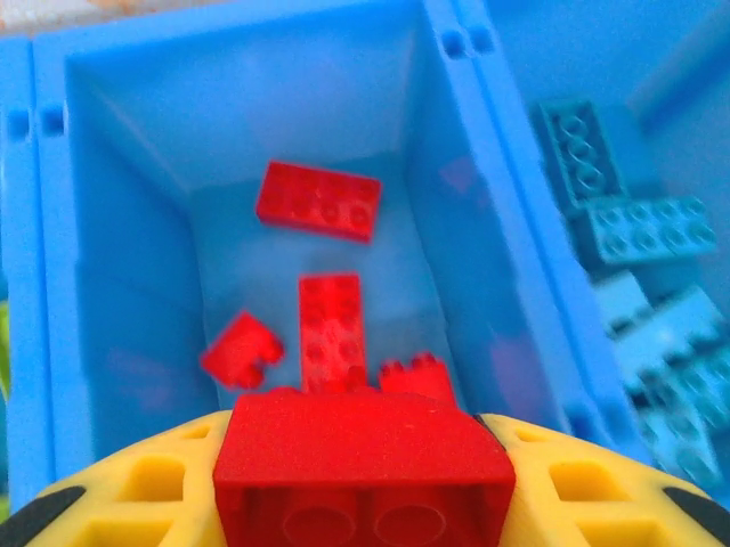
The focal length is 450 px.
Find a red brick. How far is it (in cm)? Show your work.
Position in the image: (363, 450)
Edges: (215, 467), (512, 467)
Size in the image = 512 - 215 = 297 px
Real size ≈ 4.4 cm
Depth = focal length · real size / size in the image = 450 · 4.4 / 297 = 6.7 cm
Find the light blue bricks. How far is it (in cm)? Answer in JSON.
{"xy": [639, 228], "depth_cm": 24.0}
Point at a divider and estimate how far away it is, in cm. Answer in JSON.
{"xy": [479, 228], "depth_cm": 16.2}
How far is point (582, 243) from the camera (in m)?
0.250
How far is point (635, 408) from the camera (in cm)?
21.2
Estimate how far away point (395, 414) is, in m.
0.074
